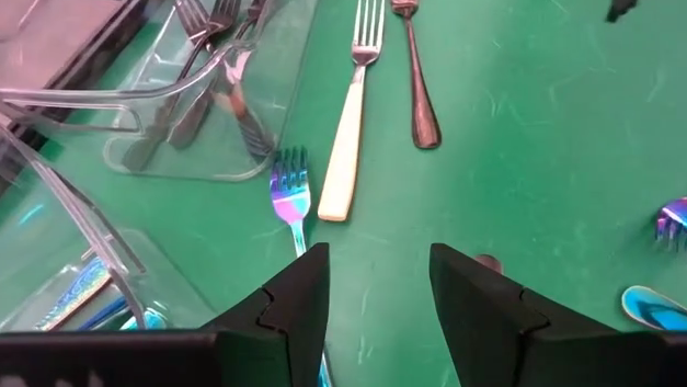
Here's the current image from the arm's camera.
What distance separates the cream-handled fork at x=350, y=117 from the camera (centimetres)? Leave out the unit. 25.2
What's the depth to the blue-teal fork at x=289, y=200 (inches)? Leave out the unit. 8.8
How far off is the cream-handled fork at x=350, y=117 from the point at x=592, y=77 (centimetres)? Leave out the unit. 17.6
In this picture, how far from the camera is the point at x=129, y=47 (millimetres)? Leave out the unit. 326
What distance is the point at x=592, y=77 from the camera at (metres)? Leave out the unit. 0.250
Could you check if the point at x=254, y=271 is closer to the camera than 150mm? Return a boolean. false
